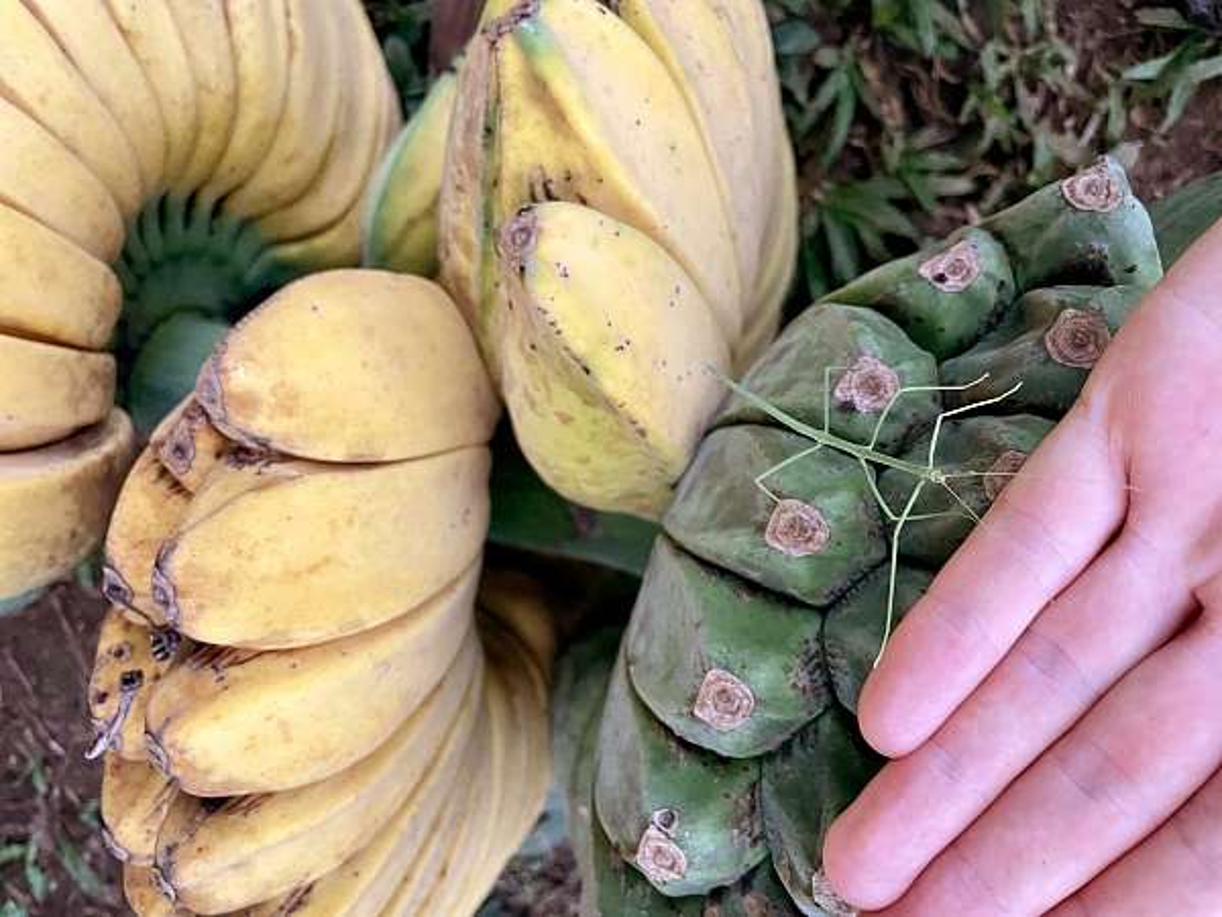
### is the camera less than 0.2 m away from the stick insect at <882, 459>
No.

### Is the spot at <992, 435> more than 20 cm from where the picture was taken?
Yes.

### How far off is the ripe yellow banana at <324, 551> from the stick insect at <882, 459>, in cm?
Approximately 11.7 cm.

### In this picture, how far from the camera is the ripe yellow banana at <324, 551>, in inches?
Approximately 16.9 in.

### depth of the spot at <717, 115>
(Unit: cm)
Approximately 45.6 cm.

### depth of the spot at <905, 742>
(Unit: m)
Approximately 0.378 m.

